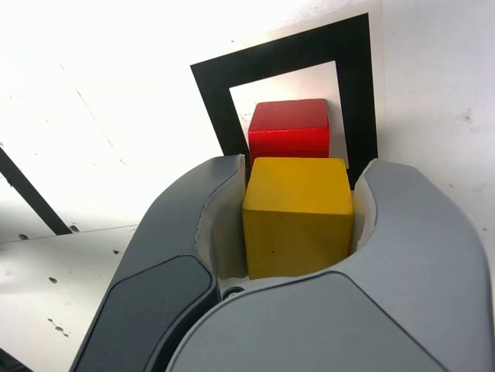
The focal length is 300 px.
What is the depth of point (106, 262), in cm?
29.8
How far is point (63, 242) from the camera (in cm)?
29.0
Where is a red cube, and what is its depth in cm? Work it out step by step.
Pixel: (288, 130)
Edges: (247, 133), (329, 127)
Size in the image = sqrt((329 - 247)^2 + (133 - 127)^2) = 82 px
True size ≈ 3.9 cm
Distance from the camera = focal length * true size / size in the image = 300 * 3.9 / 82 = 14.3 cm
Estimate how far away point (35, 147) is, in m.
0.23
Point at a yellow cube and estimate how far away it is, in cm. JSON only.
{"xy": [299, 216], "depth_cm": 10.3}
